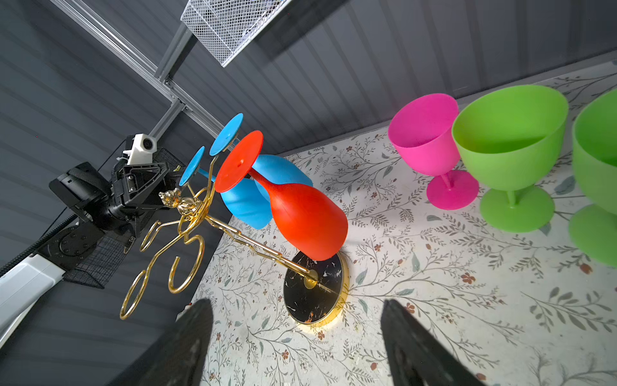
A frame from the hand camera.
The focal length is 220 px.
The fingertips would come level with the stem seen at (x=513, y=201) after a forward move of 19.0 centimetres.
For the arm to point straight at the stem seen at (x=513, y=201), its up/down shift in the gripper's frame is 6.0 centimetres down.
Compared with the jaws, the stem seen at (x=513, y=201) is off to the right.
